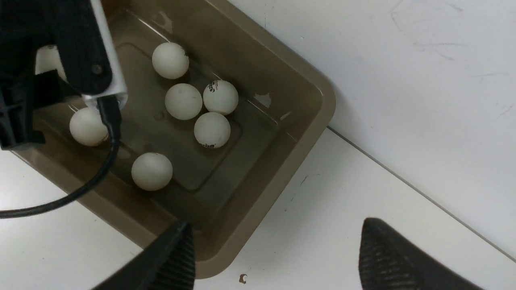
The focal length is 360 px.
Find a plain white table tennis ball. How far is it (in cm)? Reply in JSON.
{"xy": [151, 170], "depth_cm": 37.3}
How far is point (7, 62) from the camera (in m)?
0.218
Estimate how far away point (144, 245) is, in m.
0.300
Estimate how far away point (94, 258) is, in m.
0.373
